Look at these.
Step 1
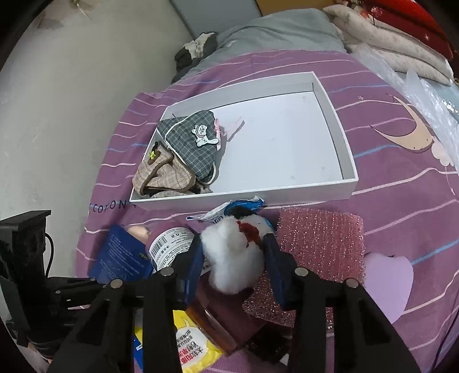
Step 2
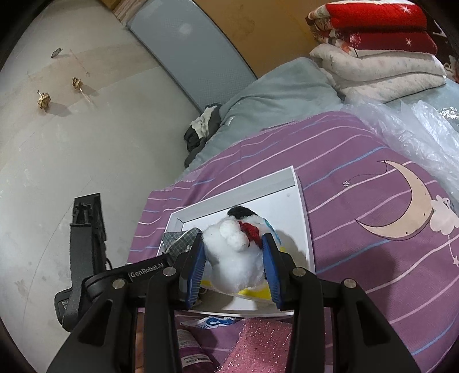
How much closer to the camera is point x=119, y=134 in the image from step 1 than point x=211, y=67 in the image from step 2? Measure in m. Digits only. 0.499
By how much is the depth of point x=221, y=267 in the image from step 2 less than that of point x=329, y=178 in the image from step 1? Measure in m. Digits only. 0.067
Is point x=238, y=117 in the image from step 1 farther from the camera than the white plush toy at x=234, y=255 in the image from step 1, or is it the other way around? point x=238, y=117 in the image from step 1
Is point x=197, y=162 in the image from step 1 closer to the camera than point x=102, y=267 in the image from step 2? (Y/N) N
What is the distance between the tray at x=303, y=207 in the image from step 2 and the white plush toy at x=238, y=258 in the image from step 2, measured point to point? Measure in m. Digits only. 0.131
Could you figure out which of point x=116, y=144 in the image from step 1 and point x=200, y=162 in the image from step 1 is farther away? point x=116, y=144 in the image from step 1
